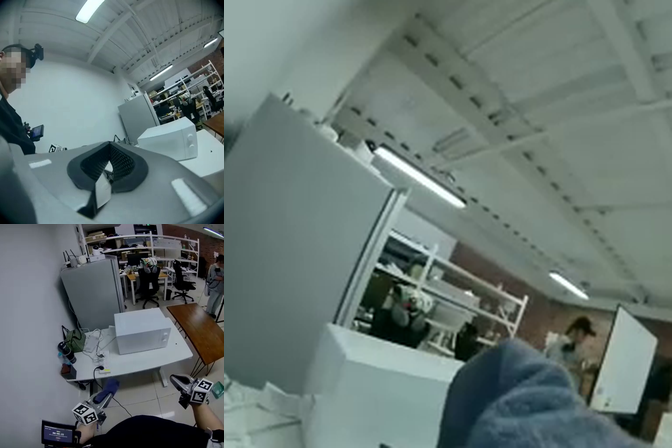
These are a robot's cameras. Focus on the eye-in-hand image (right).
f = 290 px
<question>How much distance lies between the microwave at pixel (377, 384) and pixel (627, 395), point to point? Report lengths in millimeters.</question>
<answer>2576 mm.</answer>
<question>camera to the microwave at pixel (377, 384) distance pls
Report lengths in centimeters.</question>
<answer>47 cm.</answer>
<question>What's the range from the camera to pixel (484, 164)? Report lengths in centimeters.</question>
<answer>340 cm.</answer>
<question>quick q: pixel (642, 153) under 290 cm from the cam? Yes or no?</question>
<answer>Yes.</answer>
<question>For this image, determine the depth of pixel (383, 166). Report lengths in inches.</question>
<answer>157 in.</answer>
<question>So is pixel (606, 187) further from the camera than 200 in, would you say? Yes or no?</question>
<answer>No.</answer>
